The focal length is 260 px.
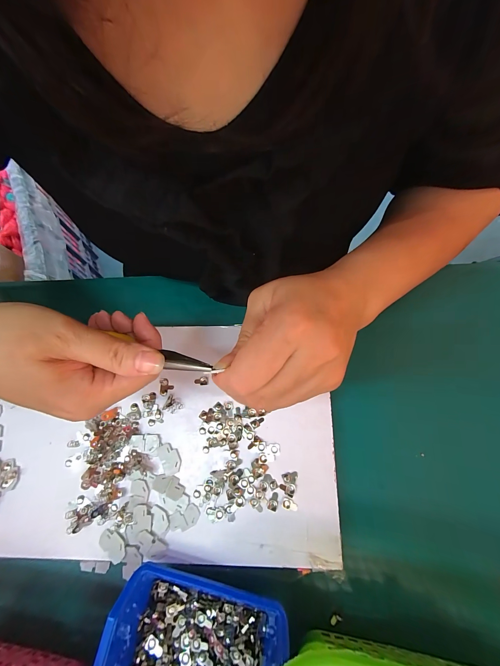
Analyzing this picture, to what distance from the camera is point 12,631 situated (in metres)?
0.213

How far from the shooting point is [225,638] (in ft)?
0.629

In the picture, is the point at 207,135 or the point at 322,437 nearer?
the point at 207,135

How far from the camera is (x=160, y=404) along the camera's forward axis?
248 mm

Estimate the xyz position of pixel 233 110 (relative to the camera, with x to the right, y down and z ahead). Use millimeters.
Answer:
(-9, -123, 154)

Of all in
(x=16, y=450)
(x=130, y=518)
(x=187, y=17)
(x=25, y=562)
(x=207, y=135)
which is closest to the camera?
(x=187, y=17)

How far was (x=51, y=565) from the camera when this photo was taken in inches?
10.51

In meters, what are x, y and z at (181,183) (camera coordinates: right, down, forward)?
(-0.044, -0.094, 0.174)

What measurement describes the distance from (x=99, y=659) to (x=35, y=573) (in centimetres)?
16.2

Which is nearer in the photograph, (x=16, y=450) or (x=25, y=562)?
(x=16, y=450)

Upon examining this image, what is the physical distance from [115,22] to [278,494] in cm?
30.7

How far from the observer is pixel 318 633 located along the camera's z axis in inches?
7.61

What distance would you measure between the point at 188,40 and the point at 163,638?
38.2 centimetres

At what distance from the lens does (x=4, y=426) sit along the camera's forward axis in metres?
0.247

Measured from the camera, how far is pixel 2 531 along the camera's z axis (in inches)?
8.69

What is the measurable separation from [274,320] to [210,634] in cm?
25.0

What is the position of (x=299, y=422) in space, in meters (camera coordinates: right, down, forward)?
(0.046, 0.084, 0.238)

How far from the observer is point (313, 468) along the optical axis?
0.741 ft

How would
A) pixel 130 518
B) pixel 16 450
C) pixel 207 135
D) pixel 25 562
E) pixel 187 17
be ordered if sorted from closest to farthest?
1. pixel 187 17
2. pixel 207 135
3. pixel 130 518
4. pixel 16 450
5. pixel 25 562

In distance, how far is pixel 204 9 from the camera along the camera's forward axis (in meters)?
0.126

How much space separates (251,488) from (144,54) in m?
0.288

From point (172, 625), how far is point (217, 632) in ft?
0.115

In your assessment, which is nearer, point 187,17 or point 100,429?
point 187,17
